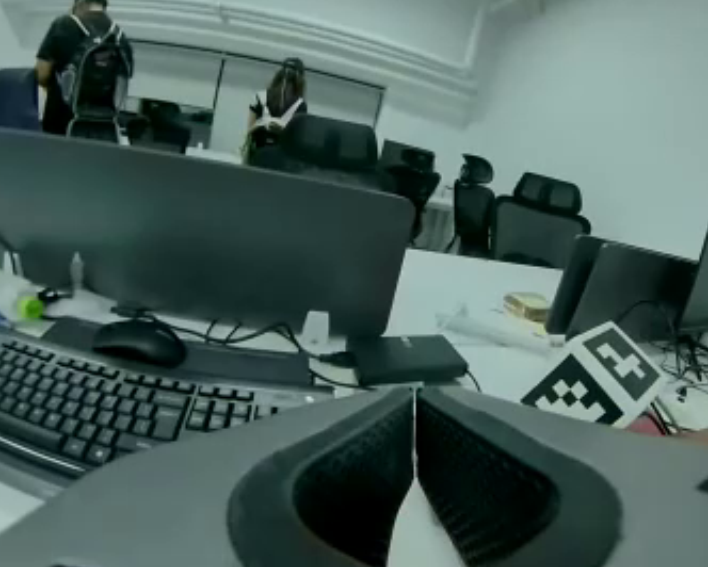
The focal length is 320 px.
- I need the actual distance from the surface at (570, 75) to the surface at (574, 229), not the on-screen one. Roughly is fine. Tell me briefly.
- About 135 cm, straight-line.
- If I'm looking through this camera, how far away is the surface at (423, 201)? Roughly is fine. Answer in a sentence.
- I'd estimate 269 cm.
- How far back from the lens is the surface at (465, 41)? Roughly is fine. Tell me briefly.
- About 256 cm from the camera.
- what depth is the surface at (570, 75) at
Roughly is fine. Answer in a sentence.
- That's 168 cm.
- What's the camera's distance to the surface at (645, 220)? Roughly is fine. Tell me briefly.
- Maybe 122 cm.
